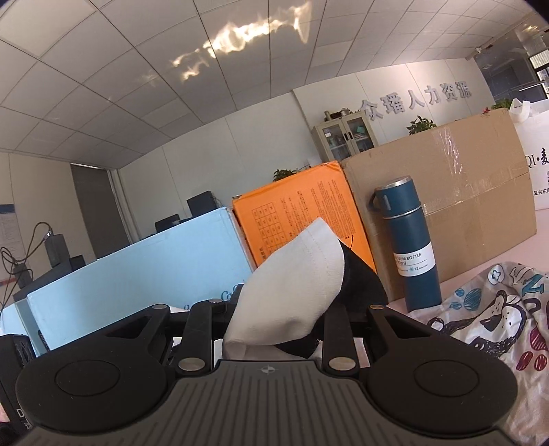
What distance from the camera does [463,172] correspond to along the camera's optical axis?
1.191 feet

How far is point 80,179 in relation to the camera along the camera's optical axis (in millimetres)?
3064

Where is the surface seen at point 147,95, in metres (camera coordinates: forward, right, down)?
(2.418, -1.354, -1.527)

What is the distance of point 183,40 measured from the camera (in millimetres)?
1779

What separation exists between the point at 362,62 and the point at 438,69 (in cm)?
196.1

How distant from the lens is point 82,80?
157.8 cm

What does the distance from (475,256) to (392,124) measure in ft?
13.95

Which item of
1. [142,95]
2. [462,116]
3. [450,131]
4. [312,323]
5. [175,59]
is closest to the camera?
[312,323]

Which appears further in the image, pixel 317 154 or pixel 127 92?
pixel 317 154

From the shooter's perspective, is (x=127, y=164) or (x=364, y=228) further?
(x=127, y=164)

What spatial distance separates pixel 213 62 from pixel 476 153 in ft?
9.22

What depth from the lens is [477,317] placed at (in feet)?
0.78

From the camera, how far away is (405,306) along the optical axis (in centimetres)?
39.5

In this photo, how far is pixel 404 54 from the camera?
10.572ft

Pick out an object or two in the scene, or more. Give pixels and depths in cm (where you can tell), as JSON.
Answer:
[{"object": "brown carton", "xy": [446, 192], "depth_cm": 37.9}, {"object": "dark blue bottle", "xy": [408, 247], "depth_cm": 34.2}, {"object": "printed cloth", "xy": [498, 326]}]

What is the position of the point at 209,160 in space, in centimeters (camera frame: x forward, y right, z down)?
(405.7, -92.9, -112.1)

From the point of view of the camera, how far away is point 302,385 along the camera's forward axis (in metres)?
0.05

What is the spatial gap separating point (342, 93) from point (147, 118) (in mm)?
3094
